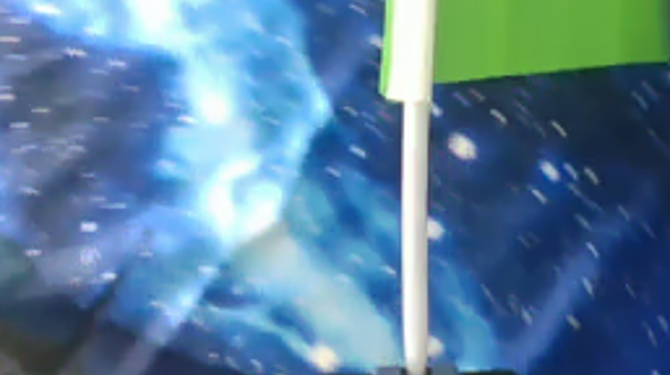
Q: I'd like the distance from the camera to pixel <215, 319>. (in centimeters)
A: 53.4 centimeters
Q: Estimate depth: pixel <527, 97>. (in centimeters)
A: 48.5 centimeters
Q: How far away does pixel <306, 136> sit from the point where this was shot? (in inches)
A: 20.0 inches
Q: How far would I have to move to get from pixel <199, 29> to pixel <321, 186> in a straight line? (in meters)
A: 0.086 meters
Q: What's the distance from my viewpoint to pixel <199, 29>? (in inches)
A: 20.1 inches
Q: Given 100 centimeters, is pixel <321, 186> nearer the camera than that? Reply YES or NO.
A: YES
